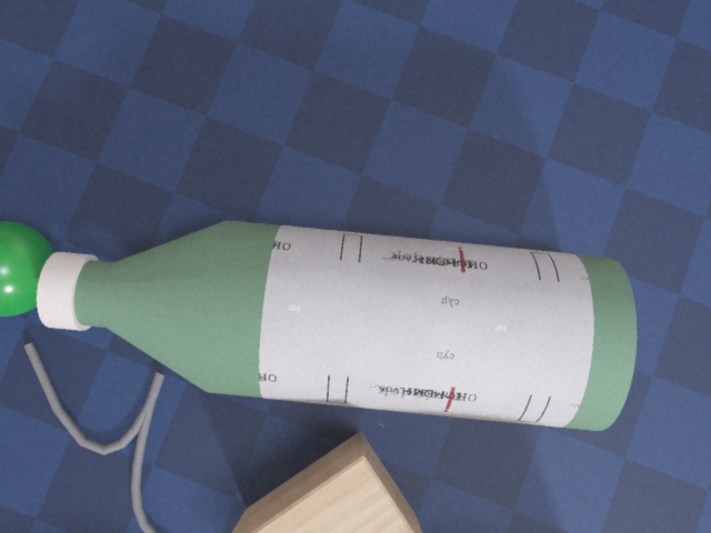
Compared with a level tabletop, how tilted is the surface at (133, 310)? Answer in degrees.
30
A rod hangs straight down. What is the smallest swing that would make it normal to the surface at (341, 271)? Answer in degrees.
28
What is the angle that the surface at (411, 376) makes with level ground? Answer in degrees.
33
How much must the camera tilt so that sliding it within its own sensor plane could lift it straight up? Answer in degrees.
84
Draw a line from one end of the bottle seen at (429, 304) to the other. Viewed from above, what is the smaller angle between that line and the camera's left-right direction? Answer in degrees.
6
